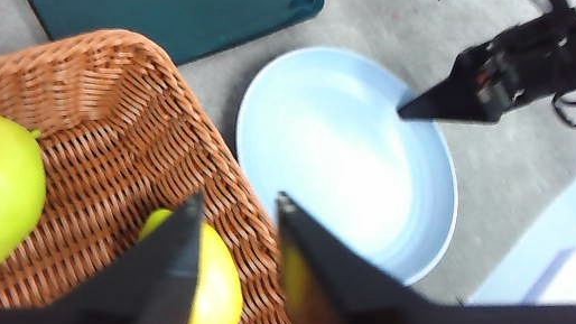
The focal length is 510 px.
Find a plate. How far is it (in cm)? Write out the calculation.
Position in the image: (323, 136)
Edge pixels: (244, 98), (457, 207)
Span in the image = √((457 - 244)² + (207 - 98)²) = 239 px
Real span ≈ 20.9 cm
Depth = focal length · real span / span in the image = 510 · 20.9 / 239 = 44.6 cm
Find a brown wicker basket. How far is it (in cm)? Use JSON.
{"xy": [131, 144], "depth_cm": 34.5}
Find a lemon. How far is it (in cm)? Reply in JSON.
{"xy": [215, 313], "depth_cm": 26.4}
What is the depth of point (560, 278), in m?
0.486
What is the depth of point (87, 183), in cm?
32.0
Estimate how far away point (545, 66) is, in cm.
38.3
